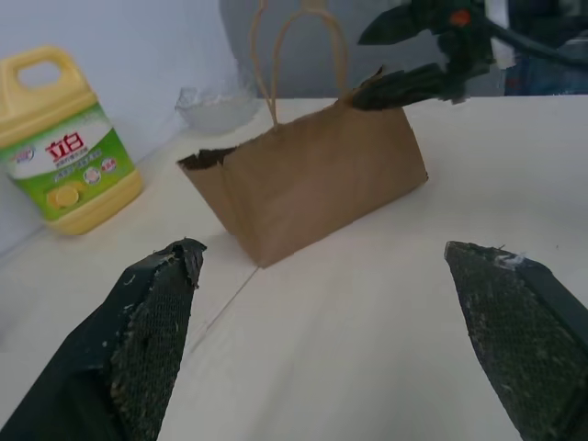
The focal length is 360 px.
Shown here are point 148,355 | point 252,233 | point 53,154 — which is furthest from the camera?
point 53,154

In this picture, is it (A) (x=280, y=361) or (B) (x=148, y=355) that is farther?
(A) (x=280, y=361)

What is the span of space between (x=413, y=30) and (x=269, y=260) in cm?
24.0

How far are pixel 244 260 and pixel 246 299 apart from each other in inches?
2.13

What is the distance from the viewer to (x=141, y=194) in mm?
562

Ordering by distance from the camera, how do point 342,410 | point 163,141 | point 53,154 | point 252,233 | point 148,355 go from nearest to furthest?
point 148,355, point 342,410, point 252,233, point 53,154, point 163,141

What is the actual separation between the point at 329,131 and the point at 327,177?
44 millimetres

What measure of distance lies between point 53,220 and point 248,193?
0.308m

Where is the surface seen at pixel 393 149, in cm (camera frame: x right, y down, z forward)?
(10.1, -7.4, 36.7)

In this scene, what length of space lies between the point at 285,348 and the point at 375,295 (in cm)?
8.7

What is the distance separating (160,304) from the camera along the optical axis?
7.4cm

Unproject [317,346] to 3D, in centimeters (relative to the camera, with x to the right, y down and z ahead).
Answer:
(1.8, 9.8, 28.2)

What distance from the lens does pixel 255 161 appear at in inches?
12.85

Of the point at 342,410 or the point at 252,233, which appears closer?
the point at 342,410

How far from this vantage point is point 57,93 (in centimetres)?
44.2

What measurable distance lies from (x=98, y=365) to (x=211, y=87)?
0.795 m

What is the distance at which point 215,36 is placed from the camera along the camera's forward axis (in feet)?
2.508

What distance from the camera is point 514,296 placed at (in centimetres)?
7.1

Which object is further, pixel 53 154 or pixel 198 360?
pixel 53 154

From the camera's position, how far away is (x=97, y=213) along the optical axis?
50.5cm

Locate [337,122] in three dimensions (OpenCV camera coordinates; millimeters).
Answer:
(41, -93, 340)

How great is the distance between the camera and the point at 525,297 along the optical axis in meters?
0.068

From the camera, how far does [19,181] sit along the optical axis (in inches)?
17.07
